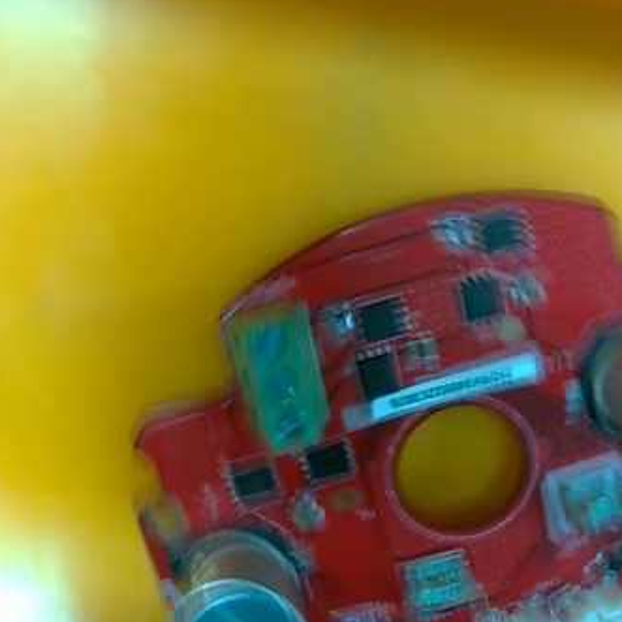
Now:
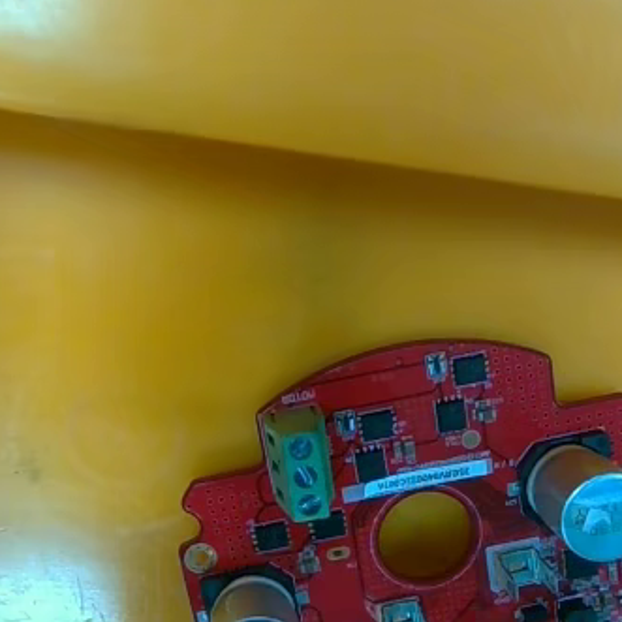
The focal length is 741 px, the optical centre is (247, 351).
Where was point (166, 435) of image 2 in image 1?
[134, 346]
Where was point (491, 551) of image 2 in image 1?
[554, 478]
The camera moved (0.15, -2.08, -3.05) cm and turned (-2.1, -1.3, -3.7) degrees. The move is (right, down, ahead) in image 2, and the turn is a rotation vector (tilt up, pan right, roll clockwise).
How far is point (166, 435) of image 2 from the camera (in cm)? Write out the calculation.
Same point in image 1: (134, 346)
Lens distortion: small
Without the rotation = (134, 346) rotated by (2.1, 1.3, 3.7) degrees = (152, 312)
Parallax in y = 312 - 435 = -123 px
Pixels from centre = 312 - 351 = -39 px
Depth = (focal length * move down - pixels from centre * move ahead) / parallax = (741 * (-2.08) - (-39) * (-3.05)) / (-123) = (-1541.28 - 118.95) / (-123) = -1660.23 / (-123) = 13.5 cm
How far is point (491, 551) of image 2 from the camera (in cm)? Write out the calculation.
Same point in image 1: (554, 478)
Lens distortion: small
Without the rotation = (554, 478) rotated by (2.1, 1.3, 3.7) degrees = (564, 471)
Parallax in y = 471 - 551 = -80 px
Pixels from centre = 471 - 351 = 120 px
Depth = (focal length * move down - pixels from centre * move ahead) / parallax = (741 * (-2.08) - 120 * (-3.05)) / (-80) = (-1541.28 - (-366)) / (-80) = -1175.28 / (-80) = 14.7 cm
